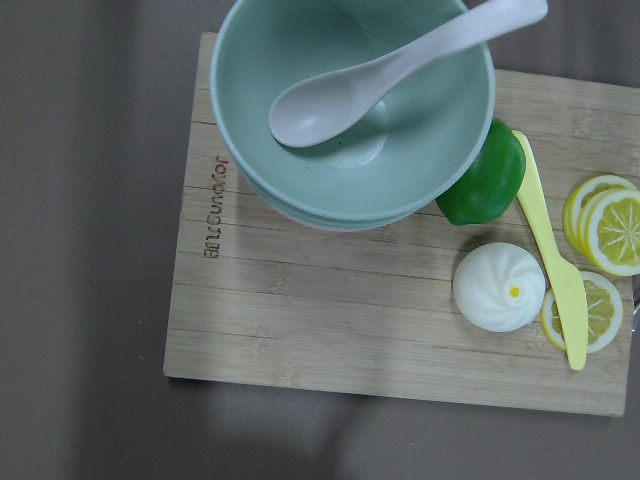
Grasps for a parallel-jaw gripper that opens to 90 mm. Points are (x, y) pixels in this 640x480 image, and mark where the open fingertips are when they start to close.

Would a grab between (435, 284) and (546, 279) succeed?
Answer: Yes

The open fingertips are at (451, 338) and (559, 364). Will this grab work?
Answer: No

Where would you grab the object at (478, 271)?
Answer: [[478, 341], [505, 228]]

